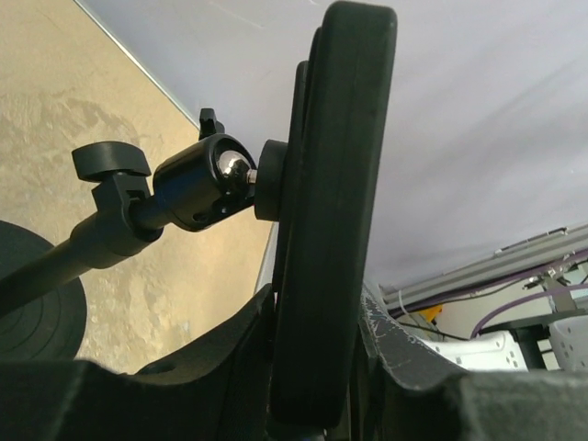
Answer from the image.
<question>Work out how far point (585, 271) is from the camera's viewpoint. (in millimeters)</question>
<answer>554 mm.</answer>
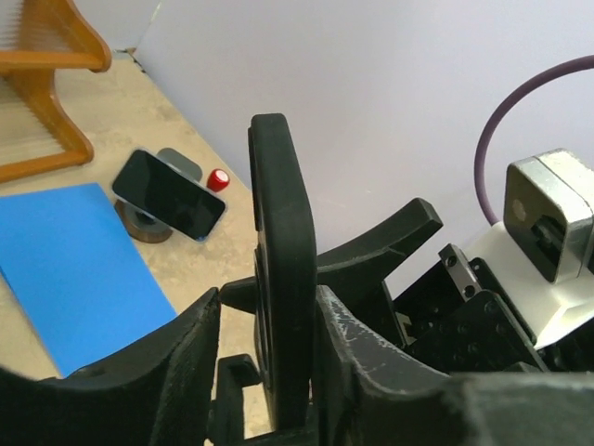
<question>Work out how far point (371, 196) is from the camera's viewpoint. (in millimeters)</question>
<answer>786 mm.</answer>
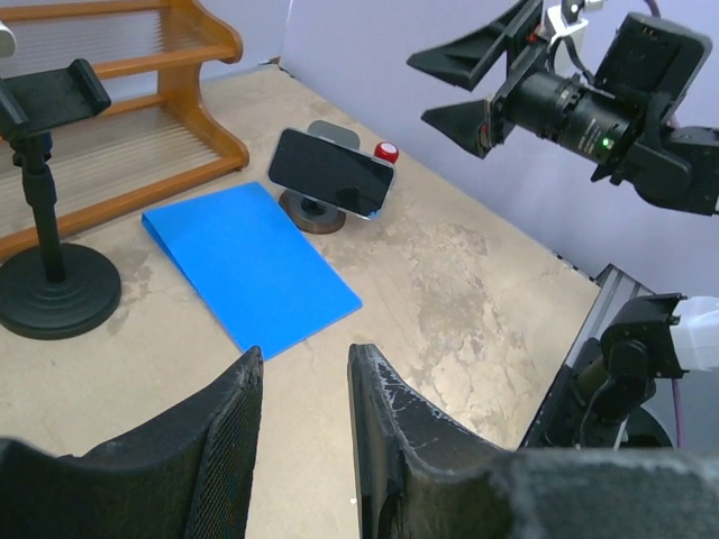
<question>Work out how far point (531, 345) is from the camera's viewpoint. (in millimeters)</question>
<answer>617 mm.</answer>
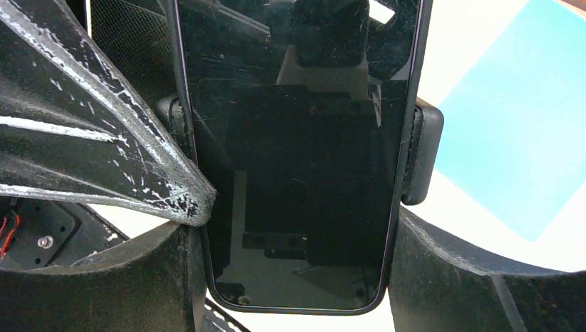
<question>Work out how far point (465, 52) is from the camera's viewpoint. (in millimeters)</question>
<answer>344 mm.</answer>
